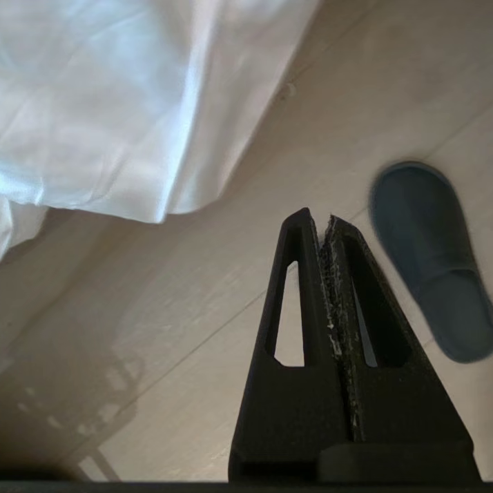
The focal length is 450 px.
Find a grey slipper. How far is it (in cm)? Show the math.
Location: (433, 258)
Edge pixels: (391, 165), (487, 357)
Size in pixels = √((487 − 391)² + (357 − 165)²) = 215 px
Physical size ≈ 29.2 cm
Depth = focal length × physical size ÷ size in pixels = 450 × 29.2 ÷ 215 = 61.1 cm
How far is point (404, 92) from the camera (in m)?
0.588
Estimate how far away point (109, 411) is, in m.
0.710
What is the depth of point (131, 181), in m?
0.169
